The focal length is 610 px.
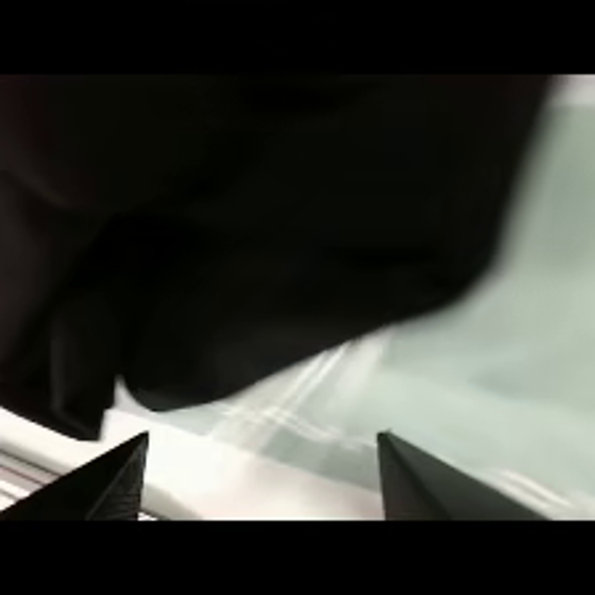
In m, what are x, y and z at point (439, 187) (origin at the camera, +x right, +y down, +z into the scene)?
(0.044, -0.035, 0.147)

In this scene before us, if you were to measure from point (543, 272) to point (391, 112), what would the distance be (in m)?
0.052

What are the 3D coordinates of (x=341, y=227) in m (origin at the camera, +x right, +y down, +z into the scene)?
(0.023, -0.028, 0.167)

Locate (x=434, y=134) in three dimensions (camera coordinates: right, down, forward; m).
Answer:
(0.041, -0.046, 0.142)

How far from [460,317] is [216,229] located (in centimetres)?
7.8

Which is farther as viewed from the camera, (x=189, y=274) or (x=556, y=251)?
(x=189, y=274)

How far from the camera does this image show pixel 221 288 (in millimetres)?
202

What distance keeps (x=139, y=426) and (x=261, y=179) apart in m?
0.146

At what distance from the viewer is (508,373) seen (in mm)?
163

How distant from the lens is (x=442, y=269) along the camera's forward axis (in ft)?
0.518

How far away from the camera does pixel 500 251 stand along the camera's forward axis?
0.148 meters

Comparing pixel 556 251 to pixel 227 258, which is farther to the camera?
pixel 227 258

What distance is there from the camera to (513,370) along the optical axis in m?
0.162

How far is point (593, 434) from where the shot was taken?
0.523 feet

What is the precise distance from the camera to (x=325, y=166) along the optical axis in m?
0.160

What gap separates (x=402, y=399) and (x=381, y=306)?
0.106 ft

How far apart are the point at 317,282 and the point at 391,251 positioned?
0.027 metres

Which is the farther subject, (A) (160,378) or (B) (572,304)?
(A) (160,378)

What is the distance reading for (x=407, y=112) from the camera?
142 mm

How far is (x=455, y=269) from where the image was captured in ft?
0.512

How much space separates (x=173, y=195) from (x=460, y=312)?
94 mm
